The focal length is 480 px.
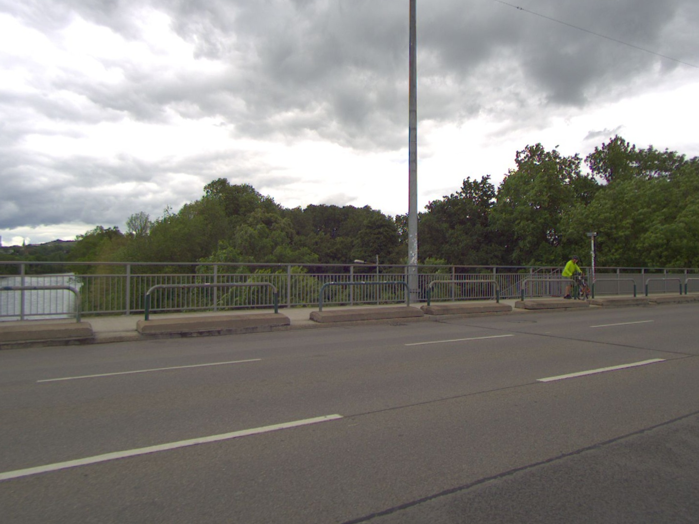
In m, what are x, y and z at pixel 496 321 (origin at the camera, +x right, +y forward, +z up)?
(3.62, 12.10, -1.41)

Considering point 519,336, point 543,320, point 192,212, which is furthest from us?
point 192,212

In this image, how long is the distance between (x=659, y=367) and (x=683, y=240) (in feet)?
104

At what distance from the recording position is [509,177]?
47.7 metres

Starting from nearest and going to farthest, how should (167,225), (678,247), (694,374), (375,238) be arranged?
1. (694,374)
2. (678,247)
3. (167,225)
4. (375,238)

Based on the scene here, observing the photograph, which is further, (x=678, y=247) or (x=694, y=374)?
(x=678, y=247)

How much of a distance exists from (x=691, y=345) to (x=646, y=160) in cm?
5021

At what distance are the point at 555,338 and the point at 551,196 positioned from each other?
4312 cm

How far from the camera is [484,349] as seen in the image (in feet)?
25.8

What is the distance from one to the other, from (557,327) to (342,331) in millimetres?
4884

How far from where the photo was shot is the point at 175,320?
9686mm

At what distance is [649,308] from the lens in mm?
16118

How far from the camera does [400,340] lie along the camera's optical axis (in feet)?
29.1

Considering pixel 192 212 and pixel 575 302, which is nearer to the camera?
pixel 575 302

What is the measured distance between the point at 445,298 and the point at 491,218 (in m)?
32.3

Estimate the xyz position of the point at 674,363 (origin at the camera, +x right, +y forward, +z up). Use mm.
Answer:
(4635, 7117, -1386)

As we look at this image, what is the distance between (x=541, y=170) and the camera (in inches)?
1891

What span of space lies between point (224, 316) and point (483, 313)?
25.0 feet

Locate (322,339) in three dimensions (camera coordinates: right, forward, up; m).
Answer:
(-0.52, 9.03, -1.41)

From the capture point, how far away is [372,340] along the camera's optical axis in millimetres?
8886

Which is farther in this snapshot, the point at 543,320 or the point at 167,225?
the point at 167,225

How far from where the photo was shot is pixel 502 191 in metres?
49.0

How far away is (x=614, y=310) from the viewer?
15.2 m
